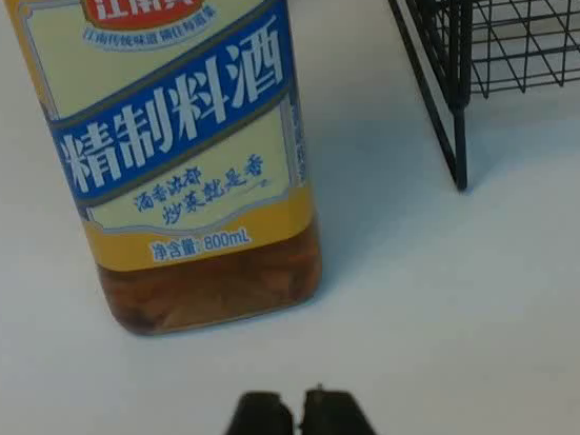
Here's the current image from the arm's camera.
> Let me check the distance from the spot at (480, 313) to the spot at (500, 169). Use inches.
approx 3.1 inches
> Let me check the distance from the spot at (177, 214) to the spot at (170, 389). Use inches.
approx 2.4 inches
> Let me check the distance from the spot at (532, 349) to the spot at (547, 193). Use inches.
approx 3.1 inches
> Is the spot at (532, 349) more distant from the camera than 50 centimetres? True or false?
false
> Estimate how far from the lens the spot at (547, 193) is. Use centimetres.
Somewhere near 36.3 centimetres.
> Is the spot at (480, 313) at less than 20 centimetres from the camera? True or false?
false
